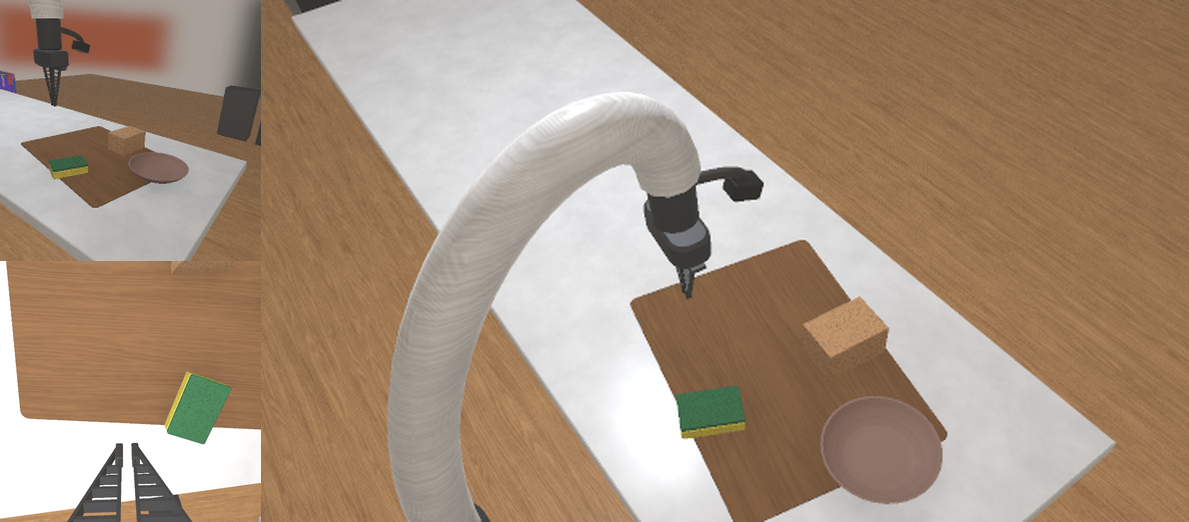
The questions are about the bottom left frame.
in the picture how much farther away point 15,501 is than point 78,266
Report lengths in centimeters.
9.5
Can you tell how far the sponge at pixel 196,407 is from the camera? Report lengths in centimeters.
28.0
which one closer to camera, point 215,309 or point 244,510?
point 215,309
